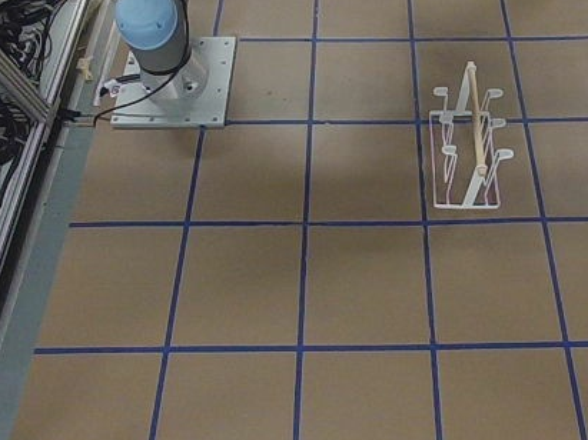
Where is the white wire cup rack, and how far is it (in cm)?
(465, 157), 113.2 cm
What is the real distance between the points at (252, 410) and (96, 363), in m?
0.294
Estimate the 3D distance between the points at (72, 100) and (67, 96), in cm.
2.5
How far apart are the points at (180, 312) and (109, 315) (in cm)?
13.2
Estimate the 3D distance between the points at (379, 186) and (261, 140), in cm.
28.4
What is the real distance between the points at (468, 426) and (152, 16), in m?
0.946
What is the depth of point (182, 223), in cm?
106.4
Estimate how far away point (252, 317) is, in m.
0.974
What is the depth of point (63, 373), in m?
0.928
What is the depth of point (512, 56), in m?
1.270
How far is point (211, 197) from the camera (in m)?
1.091
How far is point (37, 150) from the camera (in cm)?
192.5
